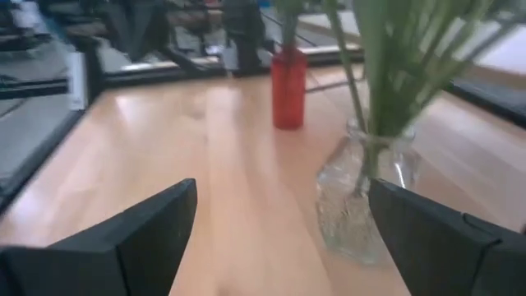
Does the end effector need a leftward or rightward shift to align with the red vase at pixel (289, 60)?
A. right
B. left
A

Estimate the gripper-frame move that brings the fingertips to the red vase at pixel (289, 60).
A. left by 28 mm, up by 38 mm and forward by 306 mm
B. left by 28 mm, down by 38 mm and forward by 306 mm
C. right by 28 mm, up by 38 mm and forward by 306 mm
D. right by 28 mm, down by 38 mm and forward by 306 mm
C

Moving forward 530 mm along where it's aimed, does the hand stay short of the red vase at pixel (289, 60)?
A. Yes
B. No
B

